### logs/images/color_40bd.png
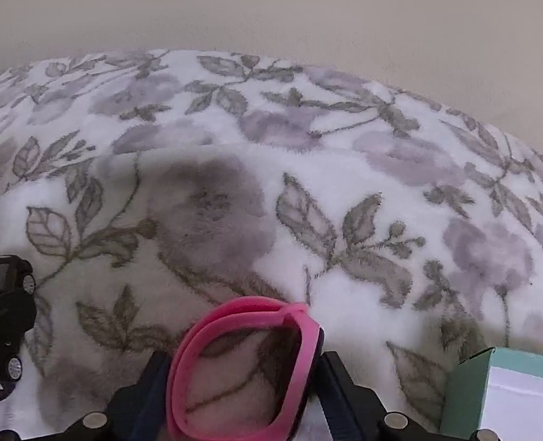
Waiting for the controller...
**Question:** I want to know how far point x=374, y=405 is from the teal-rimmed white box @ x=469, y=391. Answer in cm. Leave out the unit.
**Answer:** 4.7

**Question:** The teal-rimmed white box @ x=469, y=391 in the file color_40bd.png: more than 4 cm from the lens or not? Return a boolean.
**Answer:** True

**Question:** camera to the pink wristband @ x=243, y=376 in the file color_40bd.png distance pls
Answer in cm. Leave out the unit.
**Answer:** 11.5

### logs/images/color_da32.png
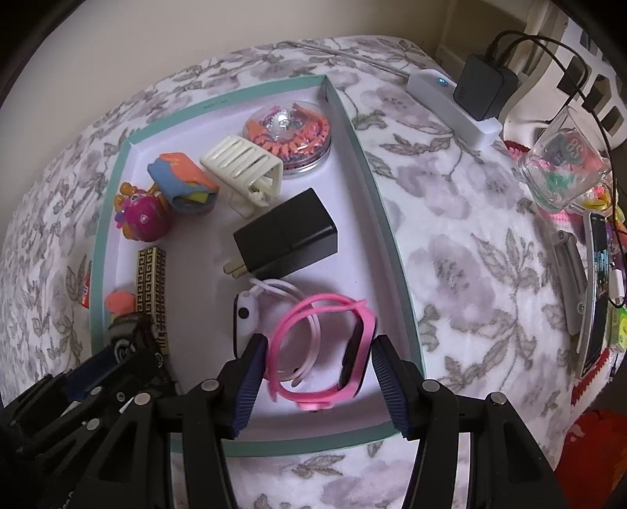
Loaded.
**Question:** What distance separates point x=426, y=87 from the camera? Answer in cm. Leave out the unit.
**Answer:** 18.6

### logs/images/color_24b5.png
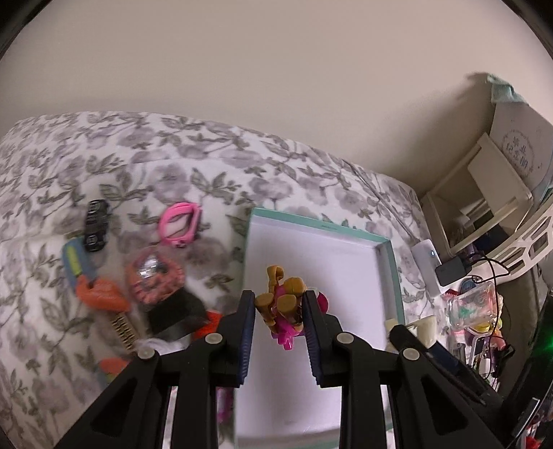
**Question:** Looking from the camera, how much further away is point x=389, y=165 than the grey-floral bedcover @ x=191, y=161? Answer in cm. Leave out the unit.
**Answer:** 18.6

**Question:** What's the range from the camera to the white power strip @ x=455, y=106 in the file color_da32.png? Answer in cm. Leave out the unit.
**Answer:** 17.1

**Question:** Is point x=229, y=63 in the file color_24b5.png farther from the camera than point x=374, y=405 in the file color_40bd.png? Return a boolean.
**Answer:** True

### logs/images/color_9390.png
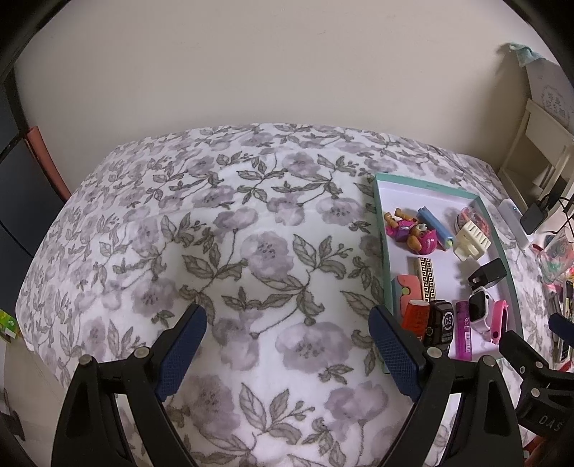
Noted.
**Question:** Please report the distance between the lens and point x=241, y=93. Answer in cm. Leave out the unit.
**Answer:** 46.4

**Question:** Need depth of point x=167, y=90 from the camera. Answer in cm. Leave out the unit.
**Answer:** 45.8

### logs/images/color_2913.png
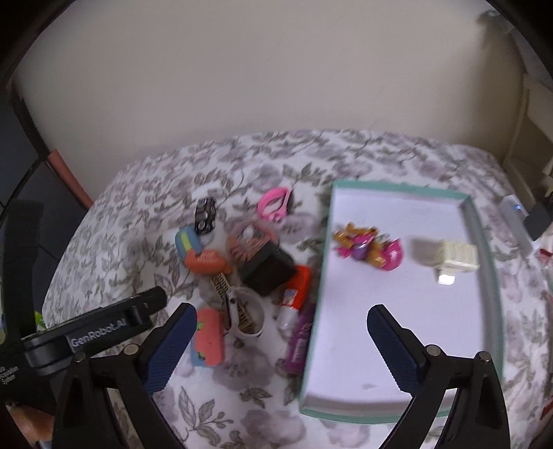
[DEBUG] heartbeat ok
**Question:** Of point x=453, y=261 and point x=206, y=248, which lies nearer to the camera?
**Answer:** point x=453, y=261

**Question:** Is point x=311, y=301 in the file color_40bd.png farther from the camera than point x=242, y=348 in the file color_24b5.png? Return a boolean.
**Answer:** True

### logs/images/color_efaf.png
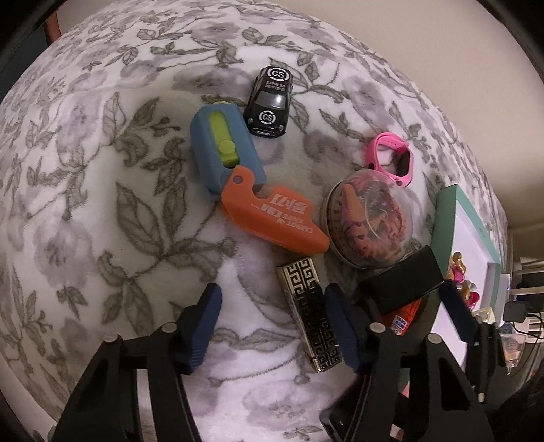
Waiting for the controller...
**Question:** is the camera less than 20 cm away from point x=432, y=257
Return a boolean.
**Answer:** True

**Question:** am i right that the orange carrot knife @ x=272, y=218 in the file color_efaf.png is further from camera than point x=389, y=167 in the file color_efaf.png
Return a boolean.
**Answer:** False

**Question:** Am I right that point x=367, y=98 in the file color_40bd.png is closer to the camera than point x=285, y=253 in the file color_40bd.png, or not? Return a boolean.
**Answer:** False

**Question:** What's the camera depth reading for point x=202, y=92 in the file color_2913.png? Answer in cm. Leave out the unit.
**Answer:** 43.8

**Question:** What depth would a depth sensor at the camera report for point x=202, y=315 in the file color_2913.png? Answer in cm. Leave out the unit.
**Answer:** 23.1

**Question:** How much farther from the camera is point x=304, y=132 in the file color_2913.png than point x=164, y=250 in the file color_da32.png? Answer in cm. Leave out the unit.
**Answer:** 28.5

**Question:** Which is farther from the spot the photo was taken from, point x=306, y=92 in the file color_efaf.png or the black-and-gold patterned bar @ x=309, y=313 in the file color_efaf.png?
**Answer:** point x=306, y=92 in the file color_efaf.png

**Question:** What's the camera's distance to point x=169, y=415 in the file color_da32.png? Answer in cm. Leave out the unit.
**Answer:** 6.0

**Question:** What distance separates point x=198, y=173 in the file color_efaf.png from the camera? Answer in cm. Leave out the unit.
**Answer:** 13.2

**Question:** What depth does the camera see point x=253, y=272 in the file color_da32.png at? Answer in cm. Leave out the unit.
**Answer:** 12.5

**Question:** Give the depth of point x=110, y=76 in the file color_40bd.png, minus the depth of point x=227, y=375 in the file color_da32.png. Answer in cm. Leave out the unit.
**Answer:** 18.0

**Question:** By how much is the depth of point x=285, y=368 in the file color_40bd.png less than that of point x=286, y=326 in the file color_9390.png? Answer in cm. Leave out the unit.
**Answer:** 11.5

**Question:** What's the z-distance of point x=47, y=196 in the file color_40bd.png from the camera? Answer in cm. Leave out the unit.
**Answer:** 16.9

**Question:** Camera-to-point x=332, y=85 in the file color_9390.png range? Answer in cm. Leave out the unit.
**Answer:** 41.6

